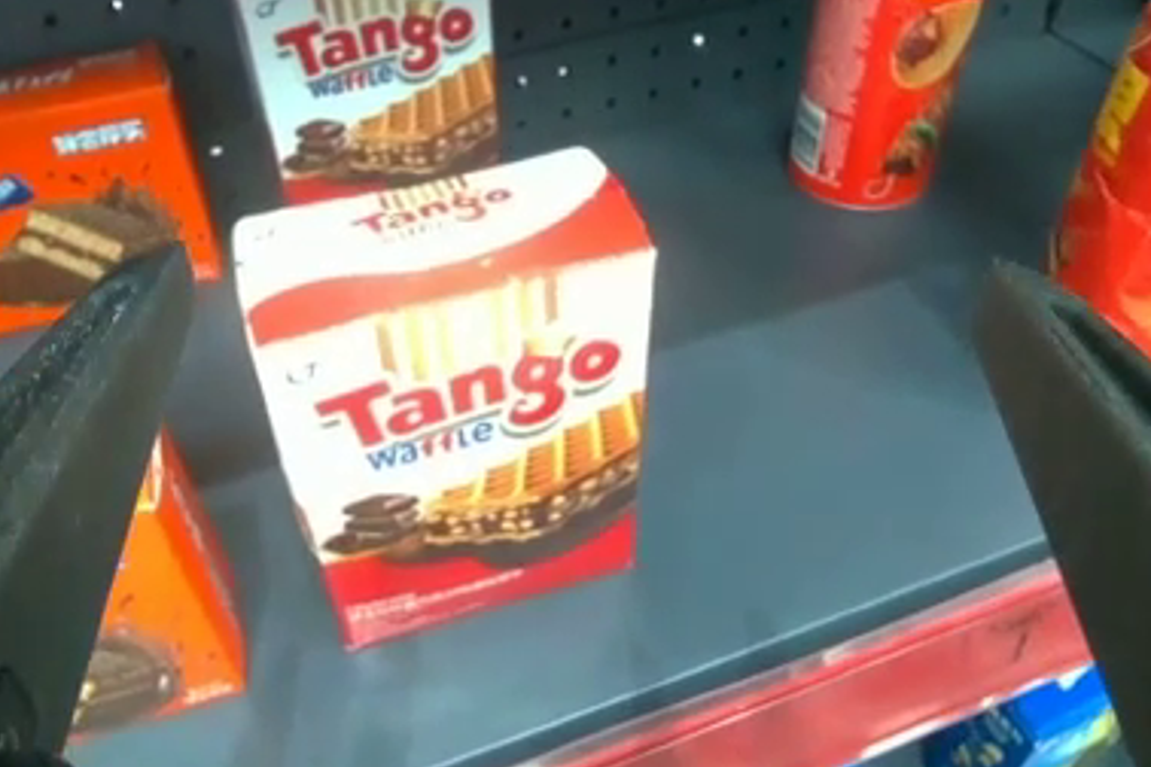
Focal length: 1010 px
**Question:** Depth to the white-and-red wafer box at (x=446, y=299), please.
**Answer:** 23.0 centimeters

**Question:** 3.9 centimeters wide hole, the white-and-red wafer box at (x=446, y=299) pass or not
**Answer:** no

